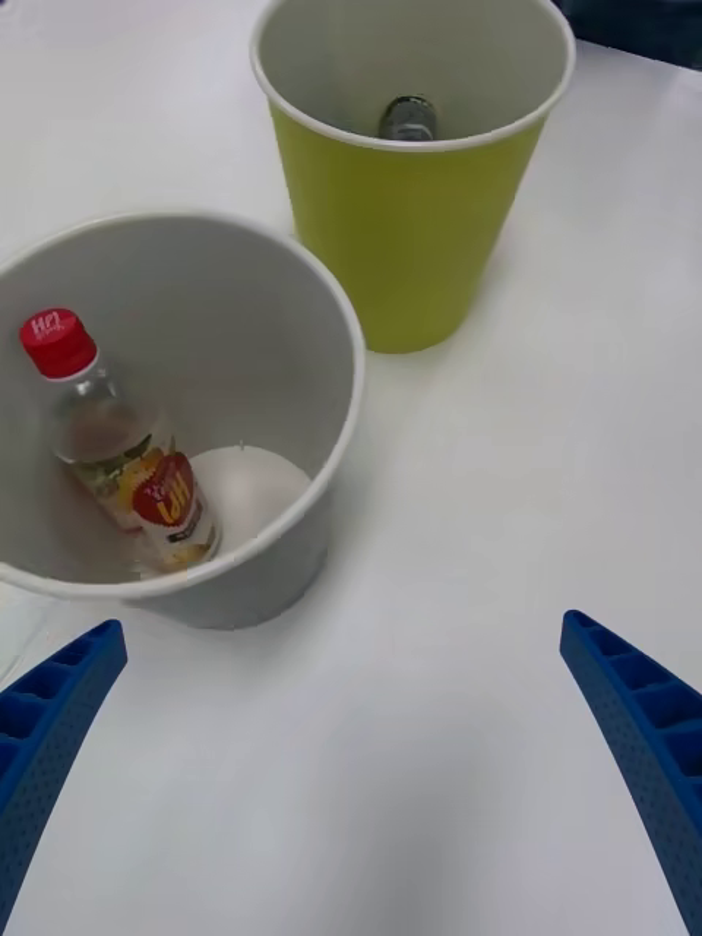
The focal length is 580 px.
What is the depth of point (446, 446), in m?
0.490
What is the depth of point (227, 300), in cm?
35.2
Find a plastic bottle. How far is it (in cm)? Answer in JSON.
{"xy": [126, 455], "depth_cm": 31.6}
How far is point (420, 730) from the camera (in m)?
0.398
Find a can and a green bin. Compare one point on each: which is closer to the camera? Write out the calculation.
Can: pixel (408, 119), depth: about 44.0 cm
Green bin: pixel (417, 240), depth: about 39.8 cm
Depths: 39.8 < 44.0
Closer: green bin
